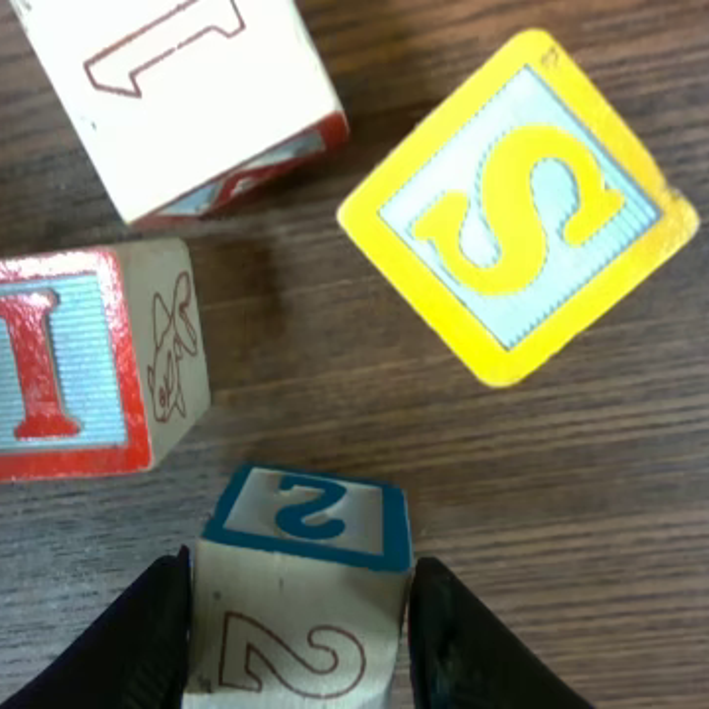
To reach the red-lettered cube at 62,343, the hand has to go left.
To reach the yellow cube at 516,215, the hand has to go right.
